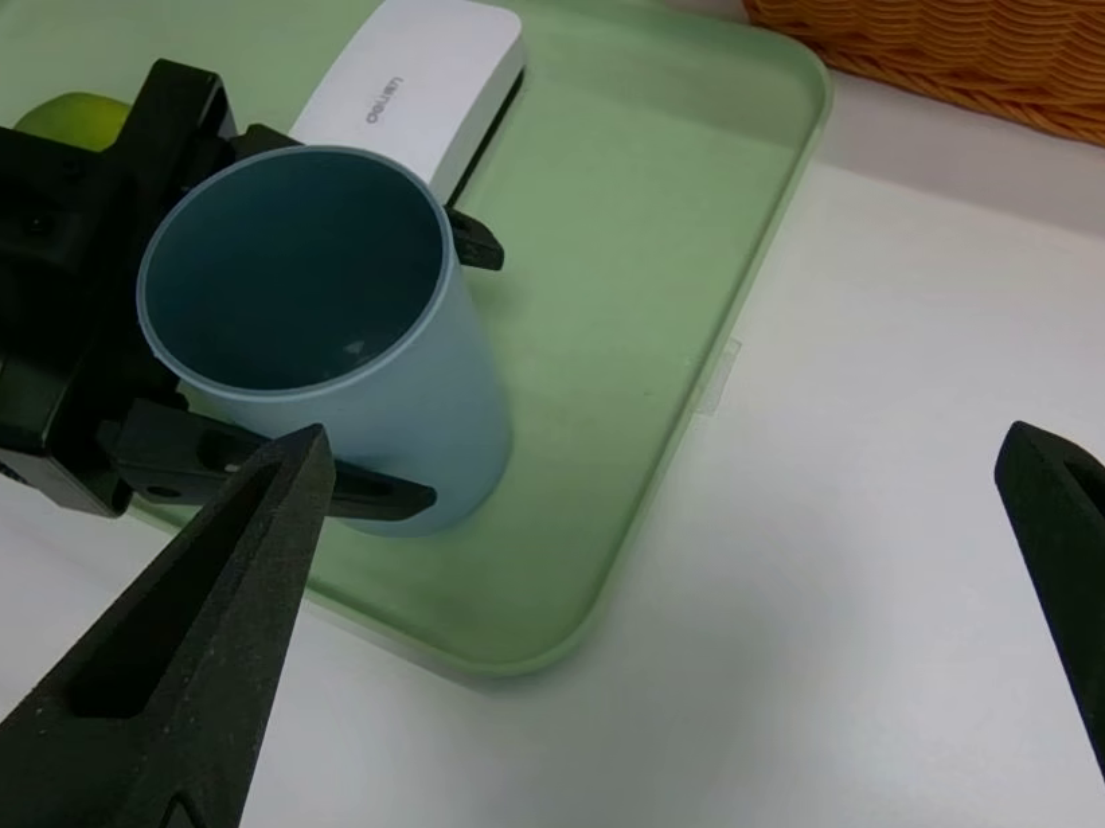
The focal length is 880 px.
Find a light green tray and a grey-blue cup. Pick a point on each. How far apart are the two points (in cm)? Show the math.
Light green tray: at (641, 166), depth ≈ 33.3 cm
Grey-blue cup: at (307, 317), depth ≈ 26.2 cm
Gap across the image ≈ 12.8 cm
Depth gap = 33.3 - 26.2 = 7.1 cm
Total distance = sqrt(gap across the image^2 + depth gap^2) = sqrt(12.8^2 + 7.1^2) = 14.6 cm
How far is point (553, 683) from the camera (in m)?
0.263
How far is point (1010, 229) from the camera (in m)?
0.310
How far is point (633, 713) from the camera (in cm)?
25.8
